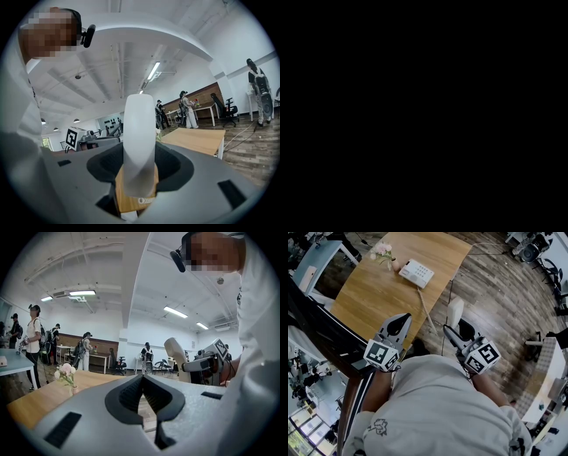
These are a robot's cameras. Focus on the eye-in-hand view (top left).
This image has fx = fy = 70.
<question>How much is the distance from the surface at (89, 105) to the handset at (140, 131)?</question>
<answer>22.3 ft</answer>
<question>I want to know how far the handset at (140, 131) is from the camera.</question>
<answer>0.3 ft</answer>
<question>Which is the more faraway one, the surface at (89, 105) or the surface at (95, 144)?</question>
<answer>The surface at (89, 105)</answer>
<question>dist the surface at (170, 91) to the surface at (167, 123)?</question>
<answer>6.6 ft</answer>
